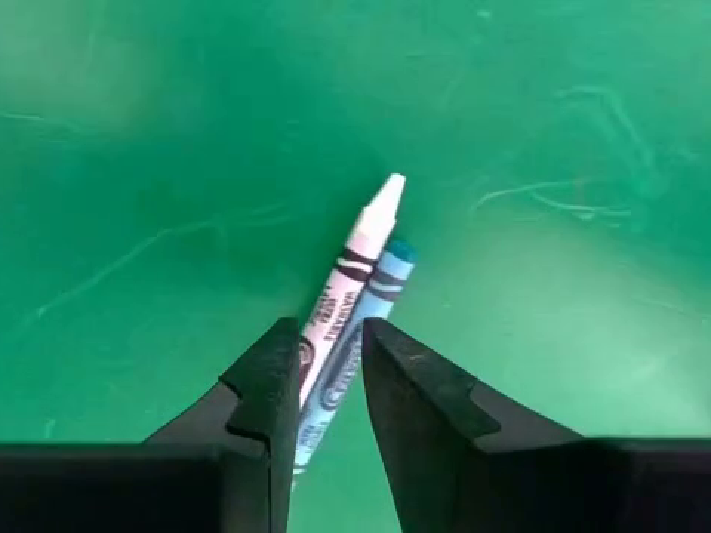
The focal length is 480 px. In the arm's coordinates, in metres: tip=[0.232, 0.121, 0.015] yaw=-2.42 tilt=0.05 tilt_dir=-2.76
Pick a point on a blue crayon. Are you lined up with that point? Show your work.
Blue crayon: at (372, 296)
Going straight down, the gripper lands at: (337, 318)
Error right in the picture: about 0.010 m
Error up in the picture: about 0.005 m
Picture right, in the arm's axes = (cos(yaw), sin(yaw)) = (cos(-2.42), sin(-2.42)) = (-0.751, -0.661)
Picture up, in the arm's axes = (-sin(yaw), cos(yaw)) = (0.661, -0.751)
Move = error right * picture right + error up * picture up = 0.010 * (-0.751, -0.661) + 0.005 * (0.661, -0.751) = (-0.004, -0.010) m
Target = tip + move = (0.232, 0.121) + (-0.004, -0.010) = (0.228, 0.111) m
Distance to move = sqrt((-0.004)^2 + (-0.010)^2) = 0.011 m
Lined up (within 0.02 m)? 0.011 < 0.02, so yes
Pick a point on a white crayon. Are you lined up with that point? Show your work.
White crayon: at (354, 273)
Going straight down, the gripper lands at: (337, 318)
Error right in the picture: about 0.004 m
Error up in the picture: about 0.011 m
Picture right, in the arm's axes = (cos(yaw), sin(yaw)) = (cos(-2.42), sin(-2.42)) = (-0.751, -0.661)
Picture up, in the arm's axes = (-sin(yaw), cos(yaw)) = (0.661, -0.751)
Move = error right * picture right + error up * picture up = 0.004 * (-0.751, -0.661) + 0.011 * (0.661, -0.751) = (0.004, -0.011) m
Target = tip + move = (0.232, 0.121) + (0.004, -0.011) = (0.236, 0.110) m
Distance to move = sqrt(0.004^2 + (-0.011)^2) = 0.012 m
Lined up (within 0.02 m)? 0.012 < 0.02, so yes
